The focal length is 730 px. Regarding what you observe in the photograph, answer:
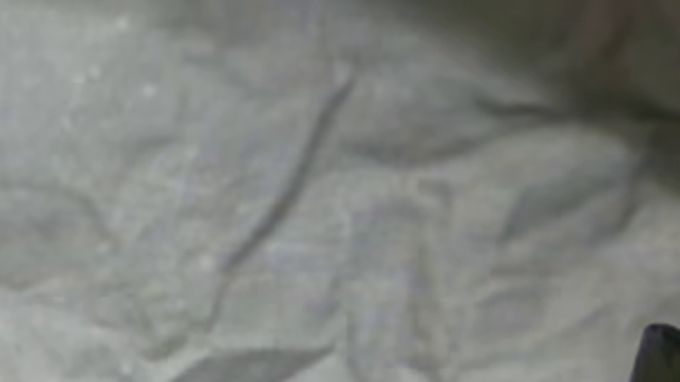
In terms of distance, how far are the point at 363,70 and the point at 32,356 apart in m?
0.118

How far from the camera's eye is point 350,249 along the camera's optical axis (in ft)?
0.552

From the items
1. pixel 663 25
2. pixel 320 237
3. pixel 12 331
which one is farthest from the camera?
pixel 12 331

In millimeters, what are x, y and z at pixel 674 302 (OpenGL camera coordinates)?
(68, -22, -158)

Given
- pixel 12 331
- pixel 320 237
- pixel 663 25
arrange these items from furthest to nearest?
pixel 12 331, pixel 320 237, pixel 663 25

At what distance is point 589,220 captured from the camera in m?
0.157

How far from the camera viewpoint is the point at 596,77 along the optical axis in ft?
0.491

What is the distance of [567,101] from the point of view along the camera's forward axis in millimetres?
152

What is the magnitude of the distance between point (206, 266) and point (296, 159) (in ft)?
0.117

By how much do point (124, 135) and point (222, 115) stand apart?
0.086ft

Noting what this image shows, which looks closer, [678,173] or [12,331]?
[678,173]

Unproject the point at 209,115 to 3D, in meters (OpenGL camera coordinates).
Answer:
(-0.031, 0.018, -0.166)

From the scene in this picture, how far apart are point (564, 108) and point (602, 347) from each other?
0.052 meters

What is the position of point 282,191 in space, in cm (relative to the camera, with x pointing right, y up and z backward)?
(-1.3, 0.0, -16.8)

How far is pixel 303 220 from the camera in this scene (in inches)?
6.63

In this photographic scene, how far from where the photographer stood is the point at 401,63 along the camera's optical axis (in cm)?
15.6

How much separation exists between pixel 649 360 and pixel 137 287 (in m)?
0.123

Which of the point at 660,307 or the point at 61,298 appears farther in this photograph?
the point at 61,298

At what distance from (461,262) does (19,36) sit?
119 mm

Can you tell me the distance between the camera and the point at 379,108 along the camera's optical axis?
0.159m

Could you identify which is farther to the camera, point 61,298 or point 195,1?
point 61,298

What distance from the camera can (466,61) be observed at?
0.153m

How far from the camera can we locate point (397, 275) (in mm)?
168
